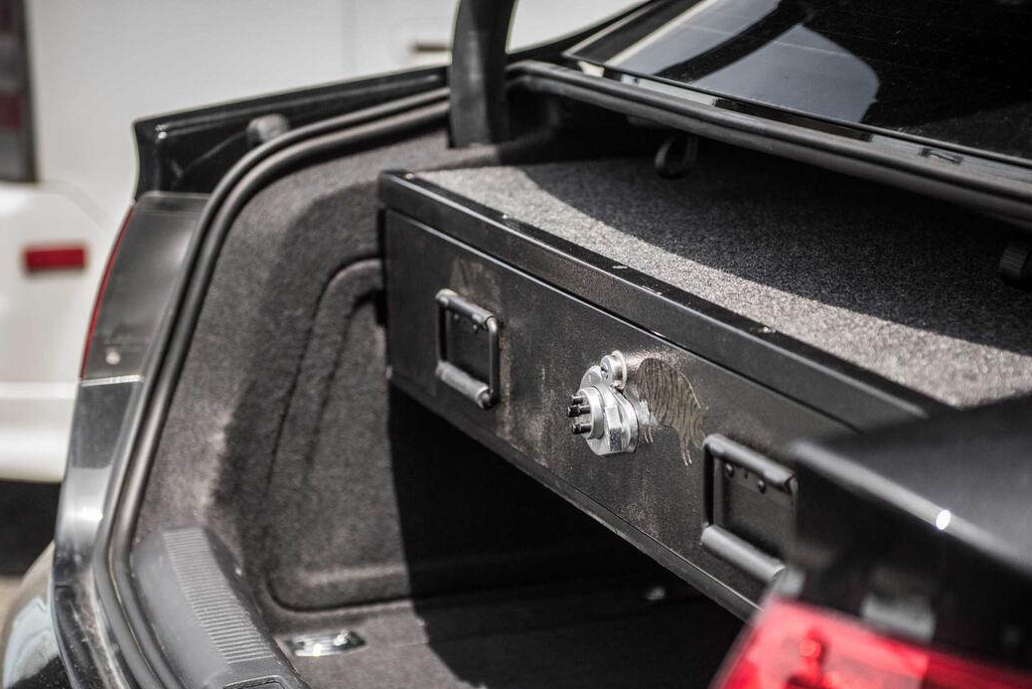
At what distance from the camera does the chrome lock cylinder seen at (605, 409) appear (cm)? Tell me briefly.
163 cm, roughly.

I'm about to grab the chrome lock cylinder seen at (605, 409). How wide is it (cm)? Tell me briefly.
Probably around 6 cm.

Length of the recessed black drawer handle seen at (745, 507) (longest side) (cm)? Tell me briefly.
Approximately 10 cm.

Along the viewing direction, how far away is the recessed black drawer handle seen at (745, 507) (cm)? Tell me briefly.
Approximately 152 cm.

